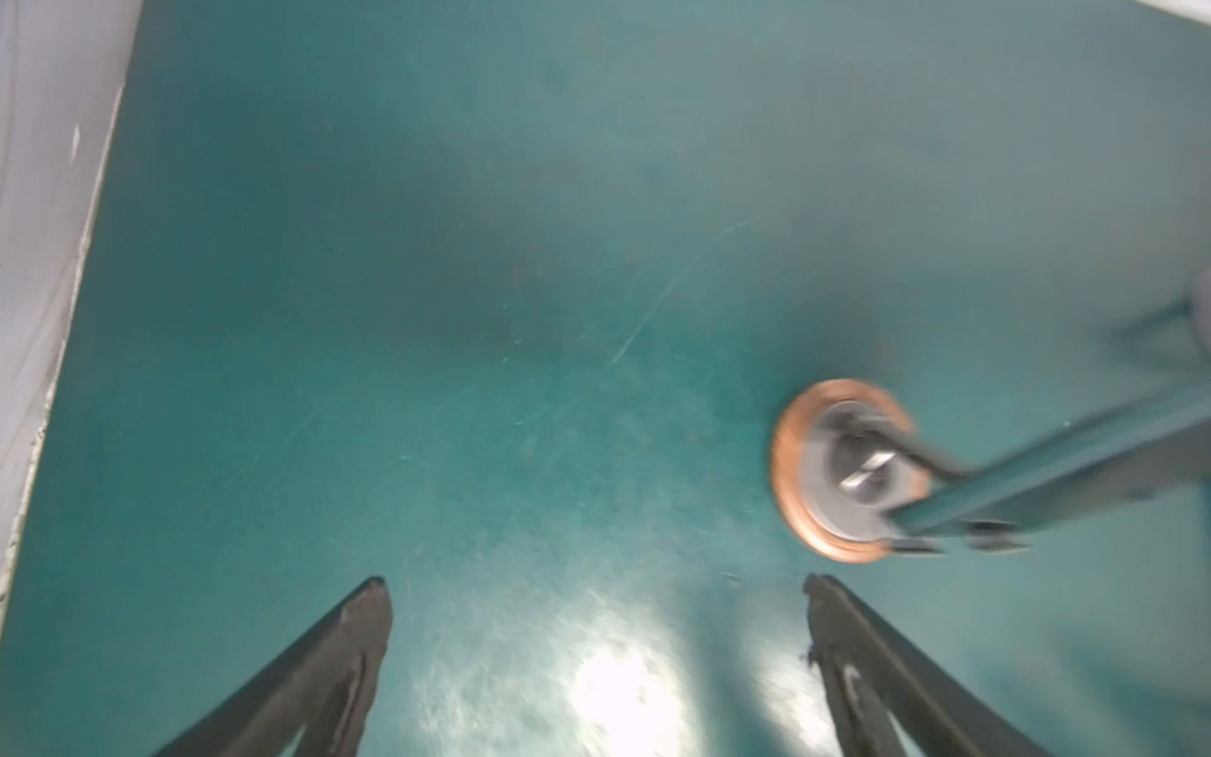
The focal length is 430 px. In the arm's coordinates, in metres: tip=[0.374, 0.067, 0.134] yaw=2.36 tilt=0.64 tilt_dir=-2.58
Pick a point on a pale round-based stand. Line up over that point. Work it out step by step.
Pale round-based stand: pixel (839, 479)
Going straight down, the gripper lands at: (556, 519)
Offset right in the picture ≈ 0.152 m
Offset up in the picture ≈ 0.016 m
Picture right, in the arm's axes = (cos(yaw), sin(yaw)) = (cos(2.36), sin(2.36)) = (-0.710, 0.704)
Picture up, in the arm's axes = (-sin(yaw), cos(yaw)) = (-0.704, -0.710)
Move = offset right × picture right + offset up × picture up = 0.152 × (-0.710, 0.704) + 0.016 × (-0.704, -0.710) = (-0.119, 0.096) m
Target = tip + move = (0.374, 0.067) + (-0.119, 0.096) = (0.255, 0.163) m
Distance to move = √((-0.119)² + 0.096²) = 0.153 m
Already lined up (within 0.02 m)? 0.153 ≥ 0.02, so no
